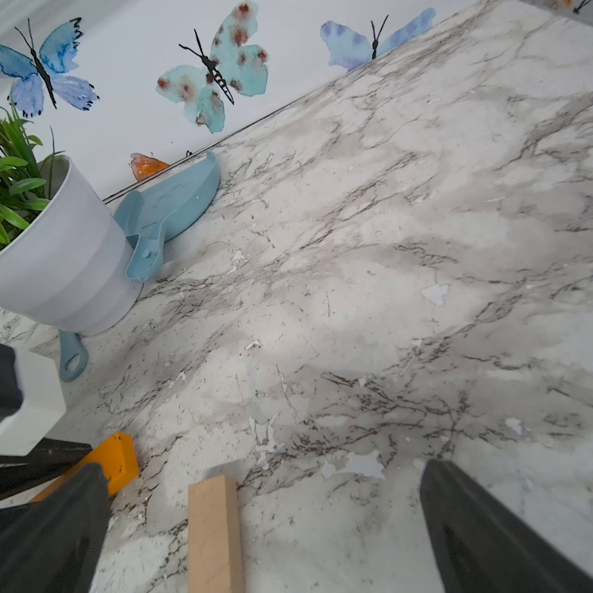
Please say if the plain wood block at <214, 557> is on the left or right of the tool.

Left.

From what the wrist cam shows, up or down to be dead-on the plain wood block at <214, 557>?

Down.

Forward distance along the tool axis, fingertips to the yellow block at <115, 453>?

~9 cm.

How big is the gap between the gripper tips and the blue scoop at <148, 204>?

~39 cm.

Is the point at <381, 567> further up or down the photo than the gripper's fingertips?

Down.

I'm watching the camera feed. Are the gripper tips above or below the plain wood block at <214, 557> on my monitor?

Above.

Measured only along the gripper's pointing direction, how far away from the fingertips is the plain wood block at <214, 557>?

~3 cm.

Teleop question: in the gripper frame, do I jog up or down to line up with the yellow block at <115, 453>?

Down.

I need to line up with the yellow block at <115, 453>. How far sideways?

10 cm left.

